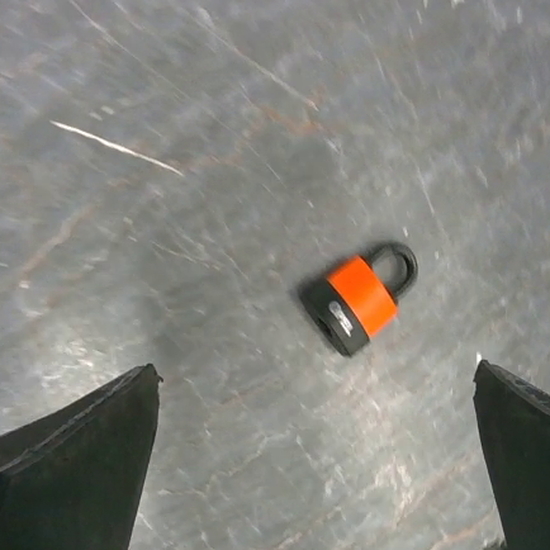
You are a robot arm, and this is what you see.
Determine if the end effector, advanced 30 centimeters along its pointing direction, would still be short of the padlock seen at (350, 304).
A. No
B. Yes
A.
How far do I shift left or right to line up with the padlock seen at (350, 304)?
0.7 inches right
